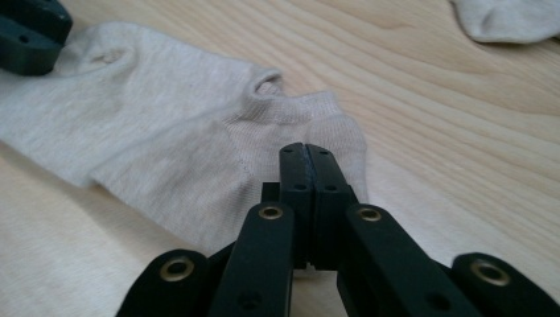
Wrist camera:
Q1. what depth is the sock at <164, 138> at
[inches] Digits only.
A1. 3.9

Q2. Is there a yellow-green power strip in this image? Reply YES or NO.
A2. NO.

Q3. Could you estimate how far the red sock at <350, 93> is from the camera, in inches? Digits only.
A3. Can't see any red sock.

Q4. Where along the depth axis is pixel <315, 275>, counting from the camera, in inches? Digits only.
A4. 3.8

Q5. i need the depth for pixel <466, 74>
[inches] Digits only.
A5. 5.7

